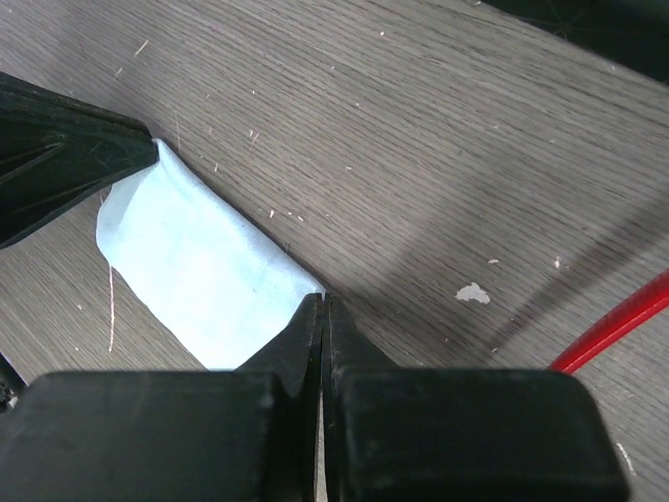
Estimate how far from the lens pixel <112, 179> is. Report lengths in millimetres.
179 millimetres
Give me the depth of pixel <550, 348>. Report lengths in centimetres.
12.9 centimetres
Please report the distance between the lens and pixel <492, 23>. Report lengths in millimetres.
132 millimetres
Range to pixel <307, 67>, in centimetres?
15.8 centimetres
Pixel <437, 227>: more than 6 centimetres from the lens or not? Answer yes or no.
Yes
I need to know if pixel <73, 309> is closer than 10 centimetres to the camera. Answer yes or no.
No
